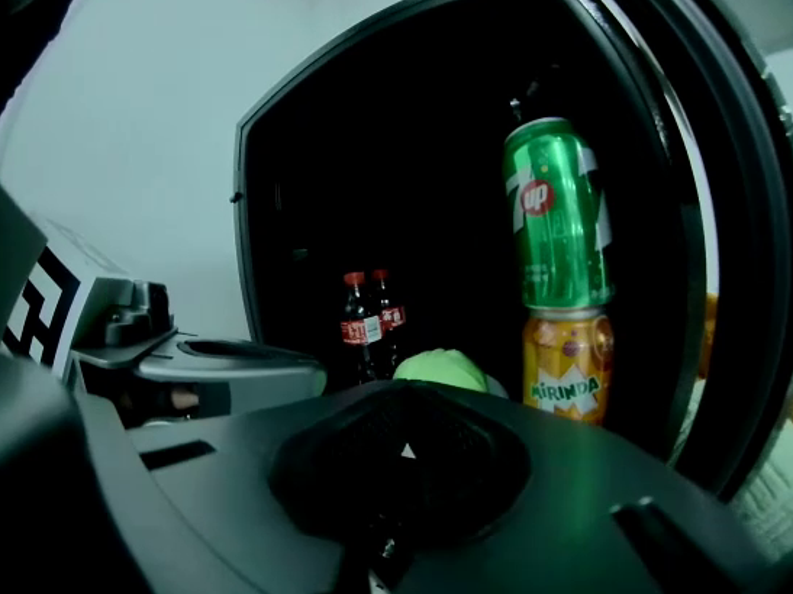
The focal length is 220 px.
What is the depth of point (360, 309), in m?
0.273
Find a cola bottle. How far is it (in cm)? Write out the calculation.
Location: (361, 331)
Opposite edges: (342, 330), (380, 323)
Size in pixels = √((380 − 342)² + (330 − 323)²) = 39 px
True size ≈ 5.0 cm
Distance = focal length × true size / size in pixels = 220 × 5.0 / 39 = 28.2 cm
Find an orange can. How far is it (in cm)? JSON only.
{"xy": [569, 344], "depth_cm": 10.2}
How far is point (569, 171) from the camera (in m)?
0.092
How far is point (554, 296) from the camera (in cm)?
10.6
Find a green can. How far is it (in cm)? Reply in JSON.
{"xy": [558, 210], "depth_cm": 9.8}
